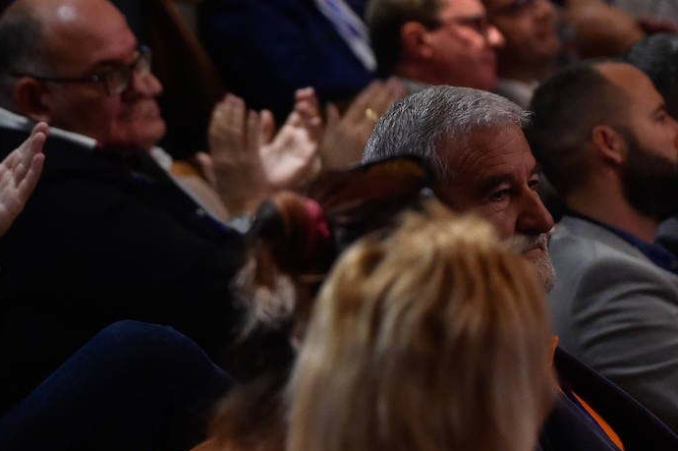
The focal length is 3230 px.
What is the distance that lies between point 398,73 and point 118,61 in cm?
160

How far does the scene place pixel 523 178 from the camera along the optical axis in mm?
4958

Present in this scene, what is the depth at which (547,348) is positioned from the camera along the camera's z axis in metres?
3.02

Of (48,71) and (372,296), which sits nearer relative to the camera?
(372,296)

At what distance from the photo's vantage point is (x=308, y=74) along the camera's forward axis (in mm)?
8942

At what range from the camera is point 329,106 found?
7.43 metres

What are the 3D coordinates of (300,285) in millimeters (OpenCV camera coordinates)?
(-38, 58, 3142)

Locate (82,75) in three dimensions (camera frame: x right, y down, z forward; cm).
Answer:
(-51, -30, 650)

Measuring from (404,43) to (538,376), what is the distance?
16.7 feet

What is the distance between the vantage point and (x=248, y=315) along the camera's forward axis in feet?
10.6

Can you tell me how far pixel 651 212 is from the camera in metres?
6.29

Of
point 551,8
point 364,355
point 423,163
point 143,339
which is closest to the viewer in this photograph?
point 364,355

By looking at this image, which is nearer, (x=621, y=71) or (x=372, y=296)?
(x=372, y=296)

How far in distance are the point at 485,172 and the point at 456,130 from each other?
9 cm

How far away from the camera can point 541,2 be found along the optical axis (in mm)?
8903

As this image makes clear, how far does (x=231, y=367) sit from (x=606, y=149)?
3036mm

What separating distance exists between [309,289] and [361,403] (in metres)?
0.31

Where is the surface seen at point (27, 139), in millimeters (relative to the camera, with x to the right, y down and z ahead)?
(-583, -162, 6075)

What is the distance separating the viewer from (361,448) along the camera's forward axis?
286 cm

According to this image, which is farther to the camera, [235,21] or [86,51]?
[235,21]

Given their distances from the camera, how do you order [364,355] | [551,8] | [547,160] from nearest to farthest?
[364,355]
[547,160]
[551,8]

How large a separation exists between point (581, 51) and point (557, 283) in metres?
4.01

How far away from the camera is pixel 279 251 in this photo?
314 cm
